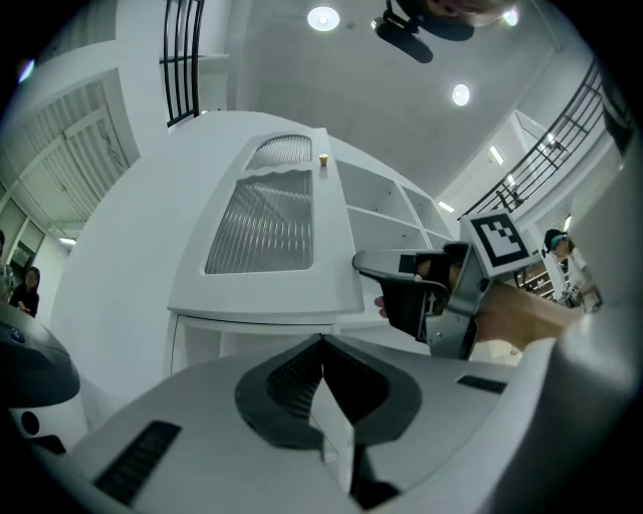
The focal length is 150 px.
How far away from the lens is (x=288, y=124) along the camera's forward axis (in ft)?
4.691

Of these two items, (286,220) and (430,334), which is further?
(286,220)

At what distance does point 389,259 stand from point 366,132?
5030mm

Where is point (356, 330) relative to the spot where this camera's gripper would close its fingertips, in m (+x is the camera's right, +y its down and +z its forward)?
(0.117, 0.210, 0.398)

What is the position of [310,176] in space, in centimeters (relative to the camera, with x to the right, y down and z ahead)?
(-2.2, -17.2, 29.6)

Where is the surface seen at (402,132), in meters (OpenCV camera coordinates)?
(2.310, -3.602, 3.280)

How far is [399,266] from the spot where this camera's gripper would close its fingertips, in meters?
0.087

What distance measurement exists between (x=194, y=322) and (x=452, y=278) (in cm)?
34.2

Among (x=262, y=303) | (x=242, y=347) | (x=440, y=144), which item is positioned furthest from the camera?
(x=440, y=144)

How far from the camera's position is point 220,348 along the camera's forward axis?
34.2cm

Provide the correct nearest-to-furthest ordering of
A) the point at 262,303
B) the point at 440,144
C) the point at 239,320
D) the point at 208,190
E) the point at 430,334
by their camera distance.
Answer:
the point at 430,334
the point at 262,303
the point at 239,320
the point at 208,190
the point at 440,144

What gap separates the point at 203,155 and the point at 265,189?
954 mm

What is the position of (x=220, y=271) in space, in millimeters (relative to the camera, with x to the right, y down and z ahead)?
(-162, 22, 218)

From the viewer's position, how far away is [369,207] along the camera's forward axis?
2.601 feet

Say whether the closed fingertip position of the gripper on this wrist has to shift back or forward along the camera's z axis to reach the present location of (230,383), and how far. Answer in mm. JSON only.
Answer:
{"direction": "back", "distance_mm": 64}

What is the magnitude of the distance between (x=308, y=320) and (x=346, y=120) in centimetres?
494.5

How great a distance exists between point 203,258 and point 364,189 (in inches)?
28.44

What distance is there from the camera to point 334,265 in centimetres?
19.5

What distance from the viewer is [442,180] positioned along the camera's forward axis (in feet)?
13.701

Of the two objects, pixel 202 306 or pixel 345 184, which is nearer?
pixel 202 306

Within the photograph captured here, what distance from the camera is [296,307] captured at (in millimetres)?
172

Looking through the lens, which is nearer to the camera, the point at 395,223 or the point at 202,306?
the point at 202,306

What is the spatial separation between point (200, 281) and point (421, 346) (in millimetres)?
808

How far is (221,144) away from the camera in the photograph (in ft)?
2.808

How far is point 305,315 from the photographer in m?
0.171

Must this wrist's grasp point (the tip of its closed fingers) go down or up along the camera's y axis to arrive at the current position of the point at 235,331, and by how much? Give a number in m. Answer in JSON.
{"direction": "down", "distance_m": 0.064}

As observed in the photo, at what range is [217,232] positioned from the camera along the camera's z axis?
0.251m
